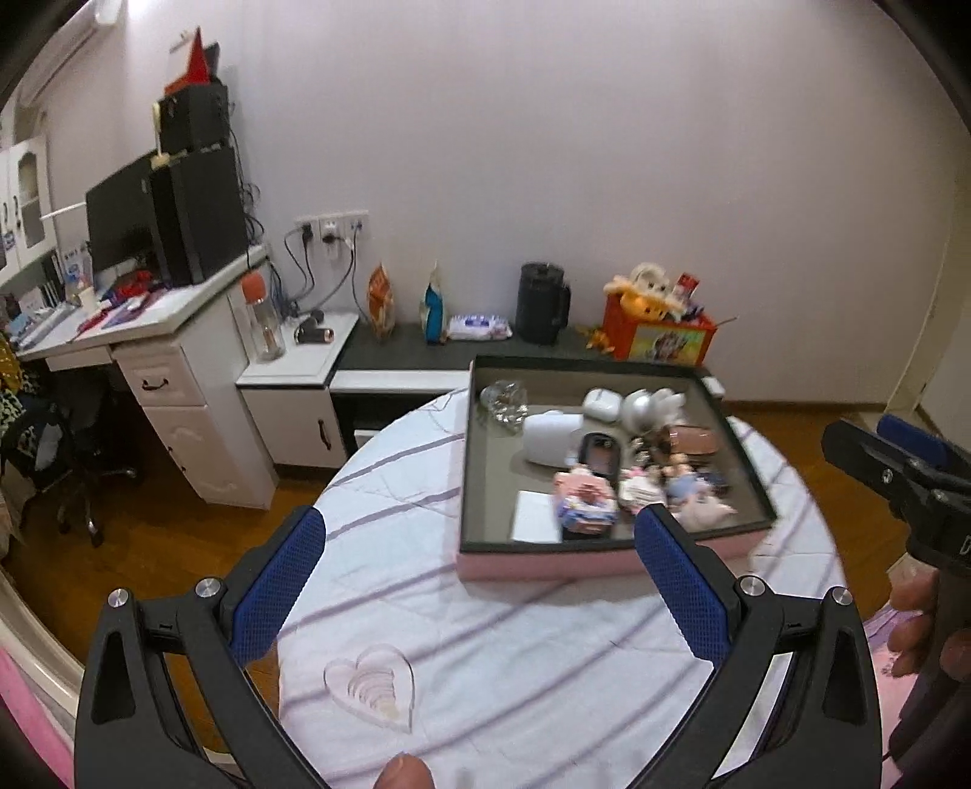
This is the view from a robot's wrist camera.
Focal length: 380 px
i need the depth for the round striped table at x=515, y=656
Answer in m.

0.219

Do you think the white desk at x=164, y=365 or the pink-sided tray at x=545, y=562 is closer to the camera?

pink-sided tray

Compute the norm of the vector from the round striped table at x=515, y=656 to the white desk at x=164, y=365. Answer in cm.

96.6

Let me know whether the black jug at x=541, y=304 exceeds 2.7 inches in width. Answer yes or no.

yes

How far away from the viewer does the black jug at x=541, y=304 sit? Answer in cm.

105.1

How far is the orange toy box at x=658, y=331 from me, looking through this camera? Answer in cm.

99.5

